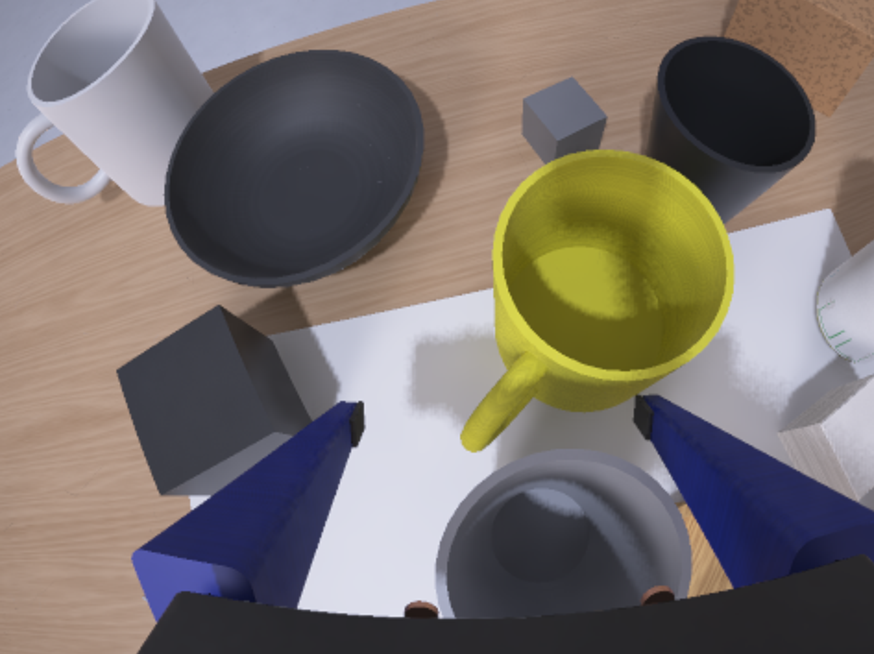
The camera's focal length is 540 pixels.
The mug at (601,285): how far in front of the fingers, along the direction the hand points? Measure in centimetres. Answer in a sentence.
Along the tool axis, the mug at (601,285) sits beyond the tool tip by 9 cm.

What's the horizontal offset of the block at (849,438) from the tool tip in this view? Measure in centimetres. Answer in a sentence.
The side-to-side move that centers the gripper on the block at (849,438) is 15 cm right.

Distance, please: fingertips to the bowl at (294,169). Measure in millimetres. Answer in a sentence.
From the end effector fingertips to the bowl at (294,169) it is 188 mm.

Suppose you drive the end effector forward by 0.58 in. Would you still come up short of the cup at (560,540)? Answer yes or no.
Yes.

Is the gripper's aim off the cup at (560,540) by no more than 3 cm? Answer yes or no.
No.

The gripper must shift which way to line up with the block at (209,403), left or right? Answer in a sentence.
The lateral correction needed for the block at (209,403) is to the left.

